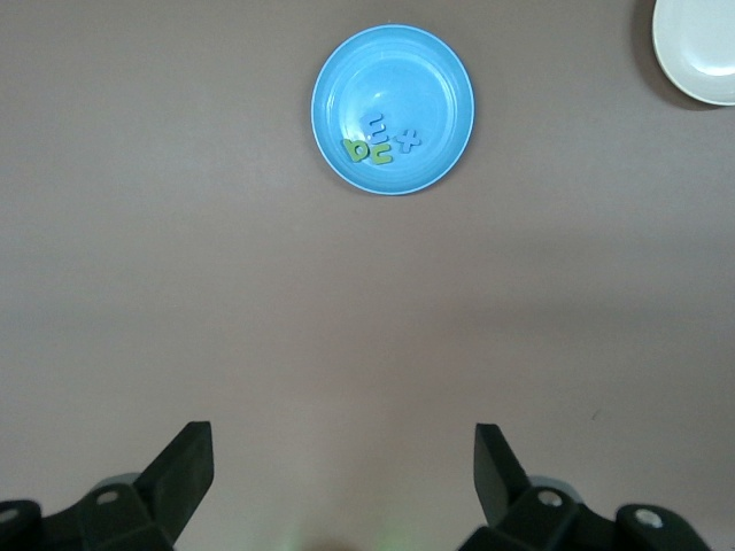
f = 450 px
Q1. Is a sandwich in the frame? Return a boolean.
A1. False

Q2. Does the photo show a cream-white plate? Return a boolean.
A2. True

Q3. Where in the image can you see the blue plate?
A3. (396, 80)

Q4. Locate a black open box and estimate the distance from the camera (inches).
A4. I don't see the black open box anywhere in the frame.

